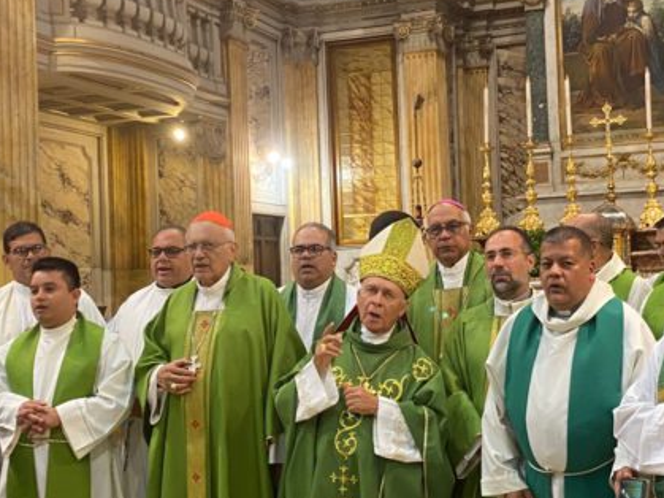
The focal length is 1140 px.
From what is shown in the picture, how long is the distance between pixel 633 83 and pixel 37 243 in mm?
9984

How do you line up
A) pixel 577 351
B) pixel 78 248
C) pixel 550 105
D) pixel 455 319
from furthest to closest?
1. pixel 550 105
2. pixel 78 248
3. pixel 455 319
4. pixel 577 351

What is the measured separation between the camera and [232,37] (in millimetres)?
12810

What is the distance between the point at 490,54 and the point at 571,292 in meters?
11.8

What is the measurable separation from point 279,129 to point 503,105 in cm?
317

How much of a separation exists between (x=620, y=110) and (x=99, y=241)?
6.74 m

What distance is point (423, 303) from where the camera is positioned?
5.41 metres

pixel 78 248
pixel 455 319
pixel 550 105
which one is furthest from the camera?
pixel 550 105

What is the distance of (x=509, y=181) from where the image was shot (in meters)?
15.3

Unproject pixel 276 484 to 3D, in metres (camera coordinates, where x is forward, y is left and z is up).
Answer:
(5.15, 0.25, -1.07)

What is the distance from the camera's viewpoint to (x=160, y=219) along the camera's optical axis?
1185cm

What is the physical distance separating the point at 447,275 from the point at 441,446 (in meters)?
1.33

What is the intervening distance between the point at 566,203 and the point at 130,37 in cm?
632

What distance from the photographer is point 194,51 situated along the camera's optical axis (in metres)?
12.2

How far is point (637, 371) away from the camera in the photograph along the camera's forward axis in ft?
13.3

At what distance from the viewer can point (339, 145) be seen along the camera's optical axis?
49.3 ft

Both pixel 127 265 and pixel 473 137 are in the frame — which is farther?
pixel 473 137

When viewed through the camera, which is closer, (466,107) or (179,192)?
(179,192)

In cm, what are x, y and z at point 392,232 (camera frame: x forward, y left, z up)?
(469, -25, 7)

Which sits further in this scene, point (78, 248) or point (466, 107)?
point (466, 107)

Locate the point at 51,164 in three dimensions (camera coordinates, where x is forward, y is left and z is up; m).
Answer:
(10.70, 2.66, 0.80)

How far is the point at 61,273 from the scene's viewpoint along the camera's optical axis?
503cm

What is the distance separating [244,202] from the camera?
12853 mm
